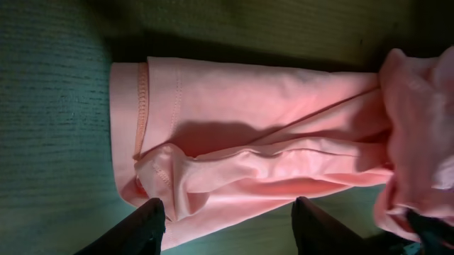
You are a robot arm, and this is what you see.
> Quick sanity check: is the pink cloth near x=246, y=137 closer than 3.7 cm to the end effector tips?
No.
